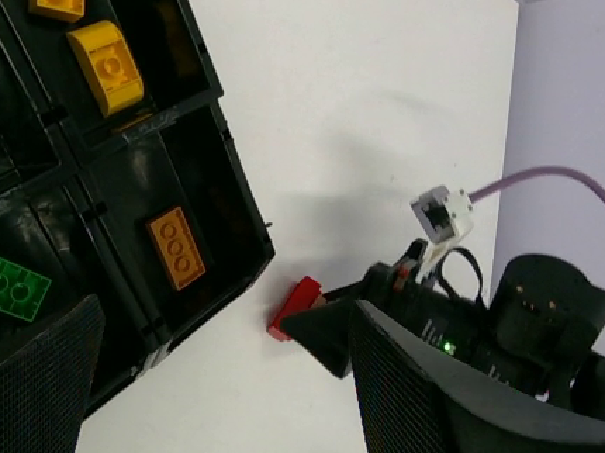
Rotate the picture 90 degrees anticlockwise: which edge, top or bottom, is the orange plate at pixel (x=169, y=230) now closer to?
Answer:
Bottom.
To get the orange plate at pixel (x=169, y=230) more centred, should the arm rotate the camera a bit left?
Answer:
Yes.
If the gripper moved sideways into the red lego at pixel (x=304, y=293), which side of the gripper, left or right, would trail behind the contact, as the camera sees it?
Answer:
Left.
